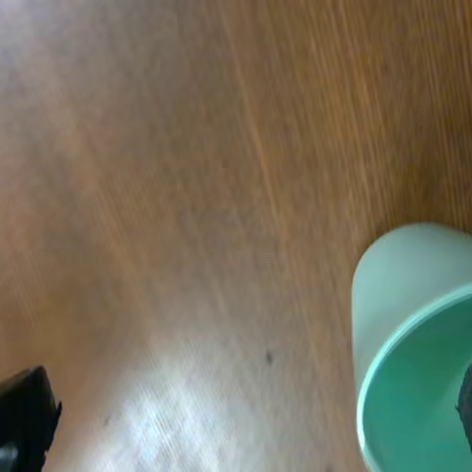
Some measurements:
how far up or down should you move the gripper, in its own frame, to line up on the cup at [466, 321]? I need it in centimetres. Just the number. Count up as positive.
-3.6
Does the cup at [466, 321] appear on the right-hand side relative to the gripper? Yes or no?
yes
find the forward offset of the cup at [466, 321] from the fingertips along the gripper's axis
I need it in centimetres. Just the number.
7.1
